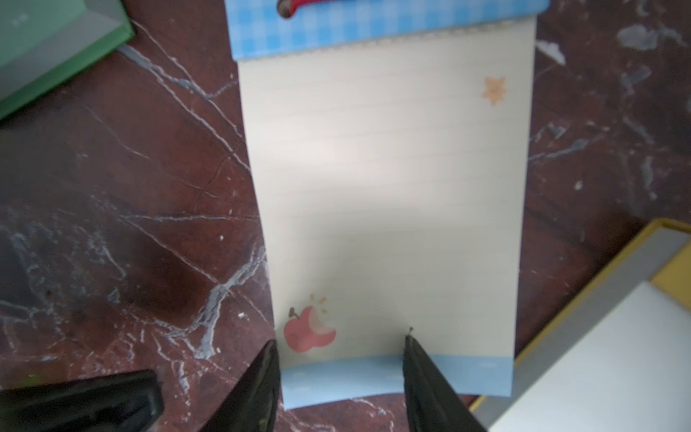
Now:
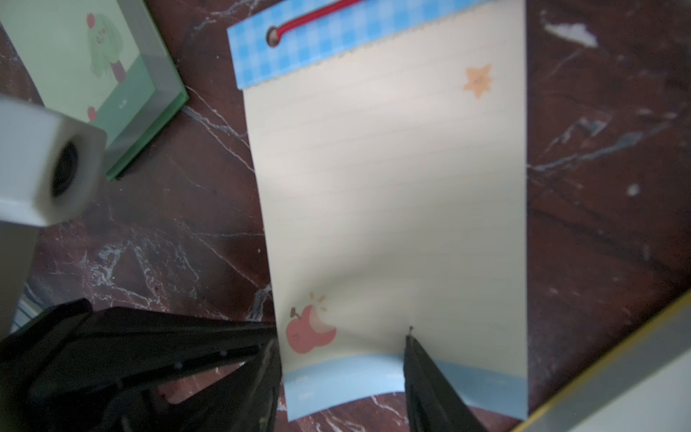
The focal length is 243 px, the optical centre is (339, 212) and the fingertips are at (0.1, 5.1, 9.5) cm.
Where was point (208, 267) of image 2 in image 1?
[143, 260]
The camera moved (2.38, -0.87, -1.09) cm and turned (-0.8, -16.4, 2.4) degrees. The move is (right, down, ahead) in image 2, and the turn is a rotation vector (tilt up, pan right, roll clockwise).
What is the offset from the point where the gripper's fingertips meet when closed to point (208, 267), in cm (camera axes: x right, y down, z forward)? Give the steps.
Same point in image 1: (143, 260)
Lens distortion: small
Without the rotation = (143, 260) rotated by (0.8, 16.4, -2.4) degrees = (240, 255)
Disparity in x = 240 - 208 = 32 px
Pixels from centre = 240 - 339 = -99 px
Depth = (focal length × move right - pixels from centre × move ahead) / disparity = (243 × 2.38 - (-99) × (-1.09)) / 32 = (578.34 - 107.91) / 32 = 470.43 / 32 = 14.7 cm
Right of the camera ≈ -7.9 cm
Down from the camera ≈ 3.1 cm
Offset = (right, down, depth) - fingertips = (-7.9, 3.1, 14.7) - (0.1, 5.1, 9.5) = (-8.0, -2.0, 5.2) cm
Would closing now pinch that exact spot? no
